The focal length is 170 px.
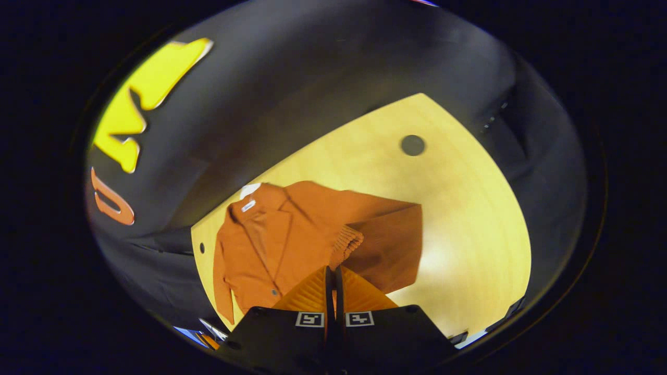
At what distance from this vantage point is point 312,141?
40.0 cm

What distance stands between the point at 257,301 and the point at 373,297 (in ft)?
1.341

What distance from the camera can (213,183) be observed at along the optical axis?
1.146 ft

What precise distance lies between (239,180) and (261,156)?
0.124m

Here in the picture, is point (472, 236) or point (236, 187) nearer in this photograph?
point (472, 236)

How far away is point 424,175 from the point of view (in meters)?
0.271

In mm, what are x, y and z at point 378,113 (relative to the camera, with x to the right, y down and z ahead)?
(105, -215, 354)

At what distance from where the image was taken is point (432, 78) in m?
0.260

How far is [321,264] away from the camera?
0.286 meters

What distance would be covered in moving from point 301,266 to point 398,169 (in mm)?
284

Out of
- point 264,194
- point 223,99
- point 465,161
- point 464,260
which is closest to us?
point 223,99

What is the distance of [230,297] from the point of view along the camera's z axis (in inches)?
14.53

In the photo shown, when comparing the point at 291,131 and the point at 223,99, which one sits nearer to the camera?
the point at 223,99

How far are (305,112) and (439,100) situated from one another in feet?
1.286

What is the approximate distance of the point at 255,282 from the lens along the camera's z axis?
33.1cm

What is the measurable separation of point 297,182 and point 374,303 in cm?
32.5

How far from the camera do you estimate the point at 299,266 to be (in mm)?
297

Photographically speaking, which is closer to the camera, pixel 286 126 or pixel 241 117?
pixel 241 117

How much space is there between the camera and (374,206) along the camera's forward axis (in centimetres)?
29.7

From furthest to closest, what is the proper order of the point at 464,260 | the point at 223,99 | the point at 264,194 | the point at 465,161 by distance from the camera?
the point at 264,194
the point at 465,161
the point at 464,260
the point at 223,99

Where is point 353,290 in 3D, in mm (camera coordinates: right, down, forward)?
(13, 79, 99)

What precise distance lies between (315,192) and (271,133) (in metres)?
0.164

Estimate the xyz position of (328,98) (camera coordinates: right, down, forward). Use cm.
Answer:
(-1.2, -19.3, 26.1)
